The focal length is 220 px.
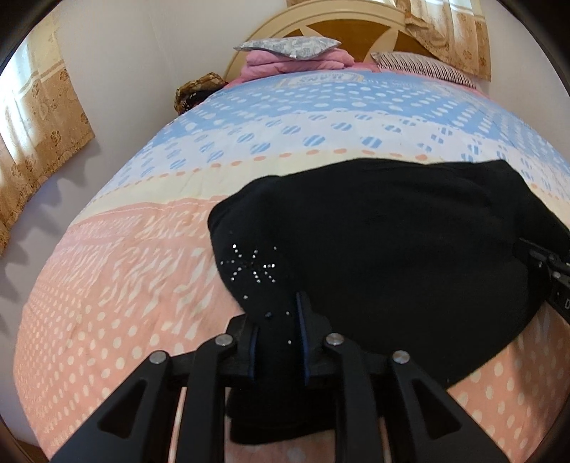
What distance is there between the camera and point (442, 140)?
0.216m

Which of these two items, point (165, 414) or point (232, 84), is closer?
point (165, 414)

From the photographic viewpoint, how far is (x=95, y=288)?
0.495 feet

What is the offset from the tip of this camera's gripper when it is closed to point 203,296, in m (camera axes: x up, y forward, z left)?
(0.000, 0.004, 0.049)

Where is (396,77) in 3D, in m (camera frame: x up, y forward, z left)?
(0.665, 0.587, -0.466)

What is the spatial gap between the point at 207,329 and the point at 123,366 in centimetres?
7.2

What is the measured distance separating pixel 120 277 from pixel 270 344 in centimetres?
15.6

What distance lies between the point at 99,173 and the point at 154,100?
70.2cm

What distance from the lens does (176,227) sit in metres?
0.187

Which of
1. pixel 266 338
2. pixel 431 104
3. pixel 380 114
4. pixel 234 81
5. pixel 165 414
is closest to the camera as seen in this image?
pixel 165 414

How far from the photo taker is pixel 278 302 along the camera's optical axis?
9.6 centimetres

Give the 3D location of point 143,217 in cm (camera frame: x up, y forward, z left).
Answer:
(3.0, 21.2, 15.3)

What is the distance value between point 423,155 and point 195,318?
0.269 meters

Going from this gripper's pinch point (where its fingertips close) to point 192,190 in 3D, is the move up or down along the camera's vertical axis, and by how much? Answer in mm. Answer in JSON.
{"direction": "up", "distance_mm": 94}

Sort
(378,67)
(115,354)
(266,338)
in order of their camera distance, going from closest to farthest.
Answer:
1. (266,338)
2. (115,354)
3. (378,67)

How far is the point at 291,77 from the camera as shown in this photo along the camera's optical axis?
0.686 meters

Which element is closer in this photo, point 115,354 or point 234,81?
point 115,354

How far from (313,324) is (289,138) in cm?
24.2

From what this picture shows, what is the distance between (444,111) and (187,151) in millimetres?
519

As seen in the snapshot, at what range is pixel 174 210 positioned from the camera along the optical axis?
20.7 cm

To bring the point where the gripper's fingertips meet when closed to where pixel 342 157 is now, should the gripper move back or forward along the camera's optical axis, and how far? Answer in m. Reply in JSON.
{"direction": "forward", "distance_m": 0.076}

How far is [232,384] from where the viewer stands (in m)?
0.063

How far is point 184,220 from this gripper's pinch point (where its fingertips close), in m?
0.122

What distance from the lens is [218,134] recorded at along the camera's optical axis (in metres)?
0.332

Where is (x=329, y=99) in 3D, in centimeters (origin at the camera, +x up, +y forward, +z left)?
(29.5, 36.8, -10.3)

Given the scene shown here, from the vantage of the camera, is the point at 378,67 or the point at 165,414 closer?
the point at 165,414

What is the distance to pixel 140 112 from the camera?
1078 mm
